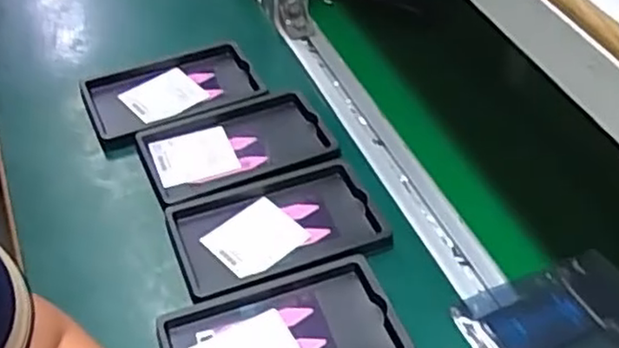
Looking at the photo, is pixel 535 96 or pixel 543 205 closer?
pixel 543 205

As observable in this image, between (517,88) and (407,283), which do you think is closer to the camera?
(407,283)

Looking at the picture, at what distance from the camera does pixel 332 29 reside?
78.1 centimetres

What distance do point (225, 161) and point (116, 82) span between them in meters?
0.14

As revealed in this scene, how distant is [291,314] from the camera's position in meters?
0.49

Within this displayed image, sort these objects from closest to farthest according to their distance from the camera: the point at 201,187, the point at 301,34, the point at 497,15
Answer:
the point at 497,15 → the point at 201,187 → the point at 301,34

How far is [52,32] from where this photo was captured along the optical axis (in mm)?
722

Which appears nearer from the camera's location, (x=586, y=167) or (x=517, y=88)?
(x=586, y=167)

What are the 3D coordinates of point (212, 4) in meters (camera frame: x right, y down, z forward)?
(-0.109, -0.189, 0.772)

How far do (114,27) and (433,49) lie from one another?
1.257 feet

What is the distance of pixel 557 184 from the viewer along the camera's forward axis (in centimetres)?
62.7

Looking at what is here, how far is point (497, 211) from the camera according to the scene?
636 millimetres

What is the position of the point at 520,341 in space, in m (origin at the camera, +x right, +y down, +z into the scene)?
(0.149, 0.118, 0.489)

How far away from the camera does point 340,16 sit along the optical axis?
0.77 m

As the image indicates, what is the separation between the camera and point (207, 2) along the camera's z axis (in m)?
0.78

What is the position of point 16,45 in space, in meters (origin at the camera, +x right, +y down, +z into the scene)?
(-0.295, -0.130, 0.691)

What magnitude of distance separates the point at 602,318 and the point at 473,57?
0.42m

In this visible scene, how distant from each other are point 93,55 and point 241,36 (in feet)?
0.55

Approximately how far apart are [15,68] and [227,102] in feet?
0.71

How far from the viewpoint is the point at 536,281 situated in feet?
1.72

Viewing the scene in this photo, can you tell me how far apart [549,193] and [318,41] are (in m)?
0.27

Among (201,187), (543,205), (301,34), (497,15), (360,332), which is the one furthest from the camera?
(301,34)

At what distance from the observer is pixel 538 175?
2.073ft
